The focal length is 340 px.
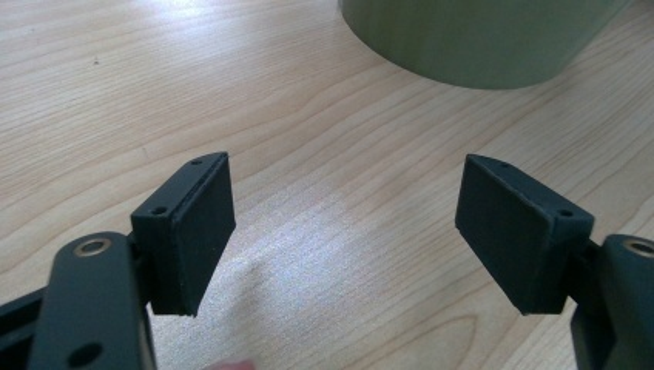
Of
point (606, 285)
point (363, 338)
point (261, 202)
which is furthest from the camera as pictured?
point (261, 202)

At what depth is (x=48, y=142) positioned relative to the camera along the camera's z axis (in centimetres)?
15.2

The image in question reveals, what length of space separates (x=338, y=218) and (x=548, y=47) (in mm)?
137

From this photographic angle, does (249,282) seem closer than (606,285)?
No

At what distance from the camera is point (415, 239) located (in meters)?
0.140

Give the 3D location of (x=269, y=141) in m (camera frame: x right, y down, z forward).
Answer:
(-0.028, -0.021, 0.161)

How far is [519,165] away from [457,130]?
3.4 cm

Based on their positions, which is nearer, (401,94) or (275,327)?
(275,327)

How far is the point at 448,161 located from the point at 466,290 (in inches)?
2.44

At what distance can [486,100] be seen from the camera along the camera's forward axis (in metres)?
0.186

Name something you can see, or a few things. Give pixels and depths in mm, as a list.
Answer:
- bucket (478, 39): 162 mm

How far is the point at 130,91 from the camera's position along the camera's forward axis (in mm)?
171

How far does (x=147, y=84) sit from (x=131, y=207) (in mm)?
73

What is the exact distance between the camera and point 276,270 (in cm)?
13.0

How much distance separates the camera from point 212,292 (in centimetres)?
12.4

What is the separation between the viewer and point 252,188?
14.7cm

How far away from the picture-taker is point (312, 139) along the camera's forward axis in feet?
0.535

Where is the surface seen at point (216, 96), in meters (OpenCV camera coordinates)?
(-0.057, -0.046, 0.173)
